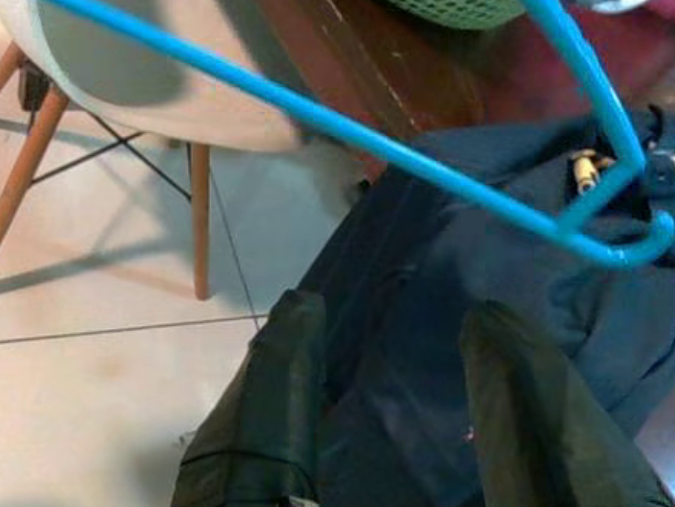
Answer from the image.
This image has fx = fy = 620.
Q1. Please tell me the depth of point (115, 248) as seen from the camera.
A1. 105.7 cm

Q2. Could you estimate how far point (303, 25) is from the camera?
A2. 46.1 cm

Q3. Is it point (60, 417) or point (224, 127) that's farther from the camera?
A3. point (60, 417)

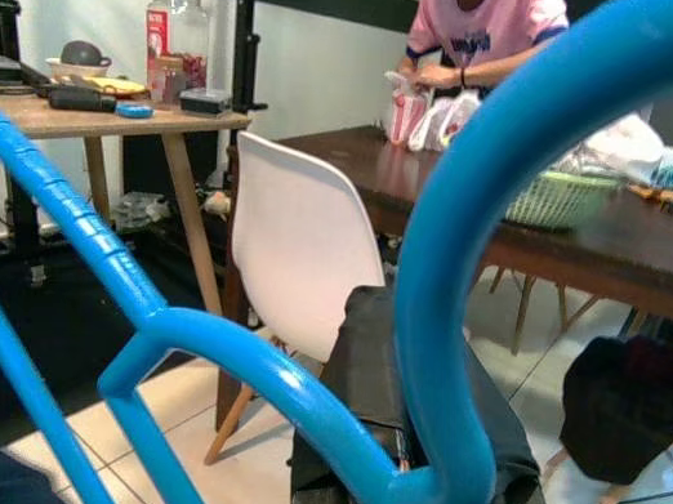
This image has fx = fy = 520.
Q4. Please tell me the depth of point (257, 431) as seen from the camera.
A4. 128.3 cm

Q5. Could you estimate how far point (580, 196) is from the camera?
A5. 75.2 cm

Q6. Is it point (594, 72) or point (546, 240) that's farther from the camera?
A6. point (546, 240)

